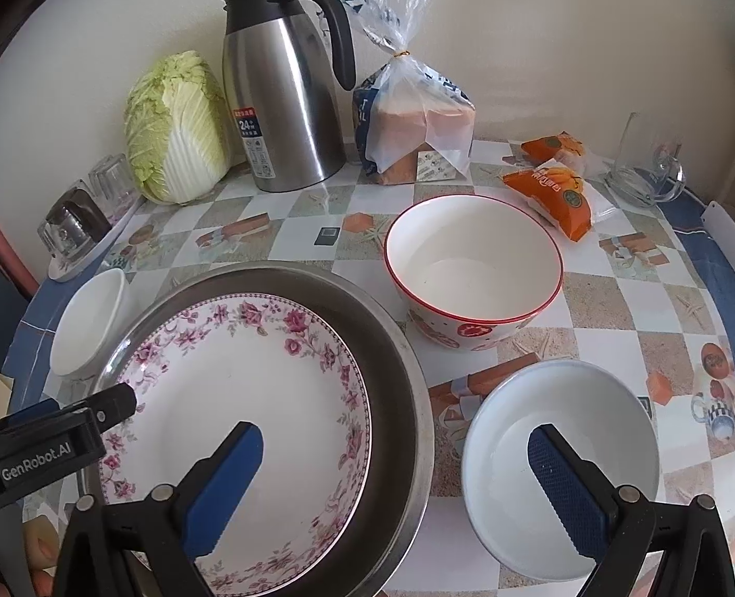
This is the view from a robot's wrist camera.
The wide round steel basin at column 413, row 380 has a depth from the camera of 6 inches.
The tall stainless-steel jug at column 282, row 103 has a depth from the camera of 12 inches.
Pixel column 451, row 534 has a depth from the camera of 6 inches.
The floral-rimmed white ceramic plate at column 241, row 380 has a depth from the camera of 7 inches.
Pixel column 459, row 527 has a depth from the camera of 6 inches.
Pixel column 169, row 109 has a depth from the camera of 11 inches.
